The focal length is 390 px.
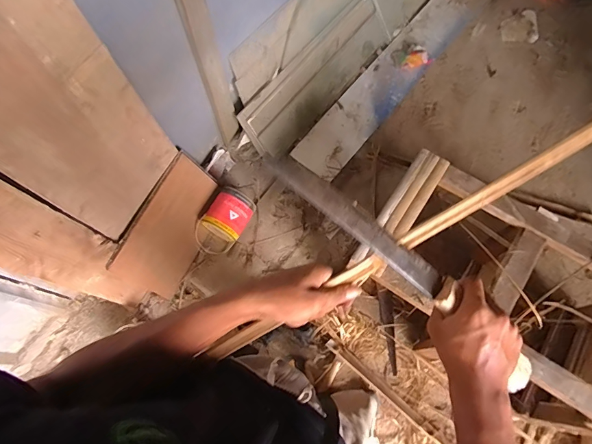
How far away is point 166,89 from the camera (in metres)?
1.208

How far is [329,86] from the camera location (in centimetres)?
170.3

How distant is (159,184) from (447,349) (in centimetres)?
114.0

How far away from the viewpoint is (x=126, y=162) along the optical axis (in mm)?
1167

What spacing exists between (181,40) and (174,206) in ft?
1.813

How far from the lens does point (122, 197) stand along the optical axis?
1211 mm

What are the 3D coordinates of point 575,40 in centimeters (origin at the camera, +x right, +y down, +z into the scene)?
(134.5, -87.3, 185.5)

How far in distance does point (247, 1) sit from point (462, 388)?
126.4cm

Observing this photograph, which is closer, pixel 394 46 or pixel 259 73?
pixel 259 73

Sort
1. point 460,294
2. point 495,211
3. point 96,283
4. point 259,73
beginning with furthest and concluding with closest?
point 259,73
point 96,283
point 495,211
point 460,294

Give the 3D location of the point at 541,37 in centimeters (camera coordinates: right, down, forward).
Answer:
(119.4, -89.7, 187.1)

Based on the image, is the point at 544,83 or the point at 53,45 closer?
the point at 53,45

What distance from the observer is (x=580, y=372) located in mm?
1163

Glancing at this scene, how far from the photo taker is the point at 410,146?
1.669 meters

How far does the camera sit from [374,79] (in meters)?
1.775

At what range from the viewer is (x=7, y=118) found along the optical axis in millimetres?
798

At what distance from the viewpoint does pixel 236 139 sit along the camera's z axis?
1.589 metres

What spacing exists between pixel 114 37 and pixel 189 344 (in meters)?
0.912

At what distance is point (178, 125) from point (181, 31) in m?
0.315

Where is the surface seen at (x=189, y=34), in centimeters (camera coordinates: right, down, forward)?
(-30.5, -53.7, 110.3)

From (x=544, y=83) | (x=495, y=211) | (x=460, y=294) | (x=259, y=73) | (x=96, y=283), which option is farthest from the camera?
(x=544, y=83)

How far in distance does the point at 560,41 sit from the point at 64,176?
219.6cm

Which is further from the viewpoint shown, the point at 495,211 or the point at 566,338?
the point at 566,338
